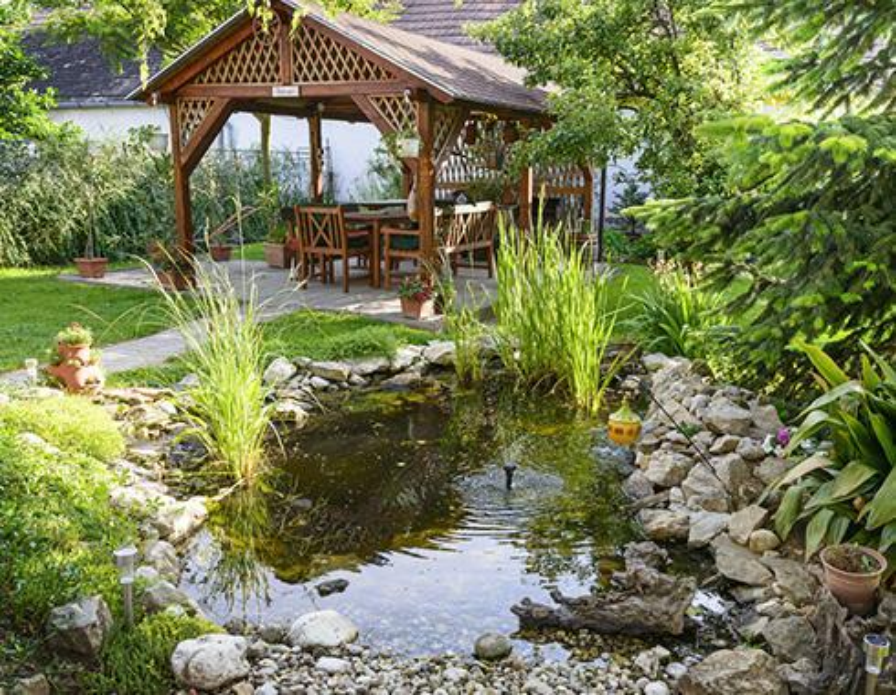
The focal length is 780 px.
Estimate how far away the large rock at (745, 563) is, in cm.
352.3
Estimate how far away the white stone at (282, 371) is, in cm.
627.7
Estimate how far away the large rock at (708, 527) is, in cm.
383.8
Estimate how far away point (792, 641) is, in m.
2.904
